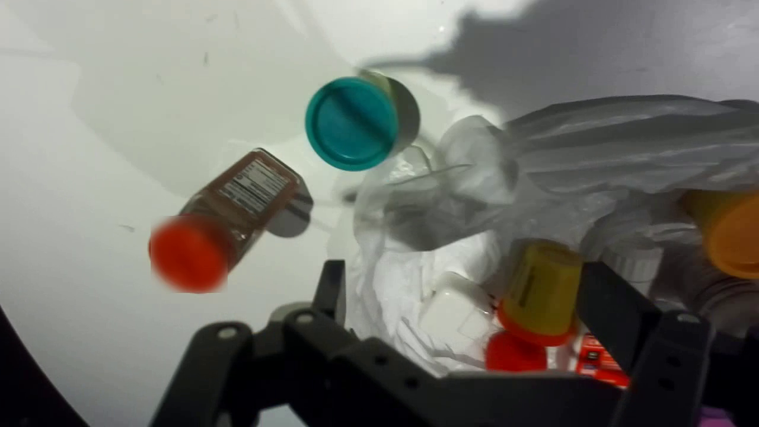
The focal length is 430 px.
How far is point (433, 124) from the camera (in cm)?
28.2
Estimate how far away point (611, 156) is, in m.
0.226
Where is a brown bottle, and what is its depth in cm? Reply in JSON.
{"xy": [201, 242], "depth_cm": 22.4}
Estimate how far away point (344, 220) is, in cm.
33.4
